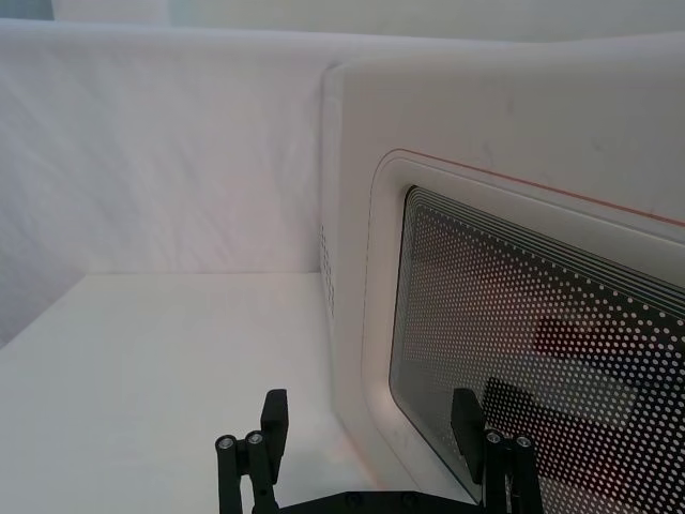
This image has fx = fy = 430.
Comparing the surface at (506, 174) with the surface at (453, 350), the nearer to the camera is the surface at (506, 174).
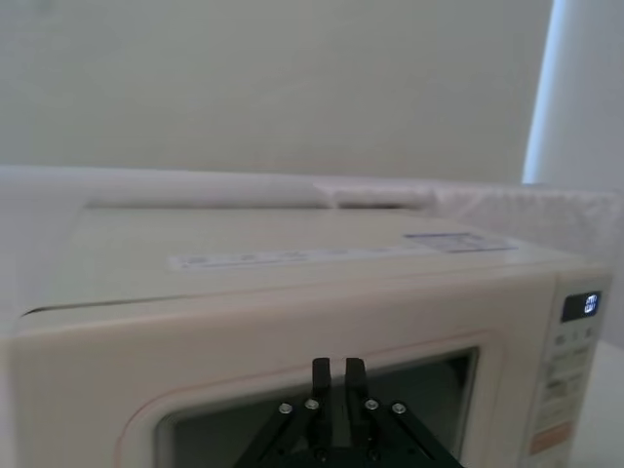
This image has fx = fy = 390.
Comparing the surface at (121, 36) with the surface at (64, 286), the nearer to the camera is the surface at (64, 286).
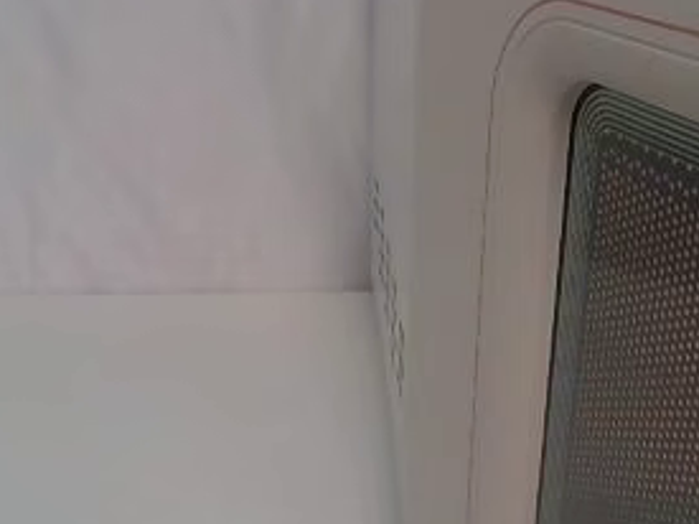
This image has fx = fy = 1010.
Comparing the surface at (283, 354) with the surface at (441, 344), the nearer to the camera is the surface at (441, 344).
